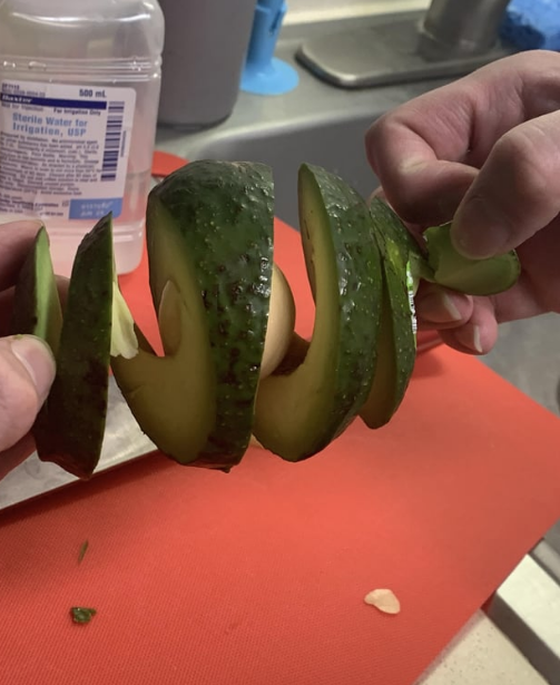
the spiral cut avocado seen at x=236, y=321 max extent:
0.11 meters
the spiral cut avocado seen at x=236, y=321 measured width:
0.08 meters
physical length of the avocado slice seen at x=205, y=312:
0.07 meters
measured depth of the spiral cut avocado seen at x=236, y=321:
0.28 meters
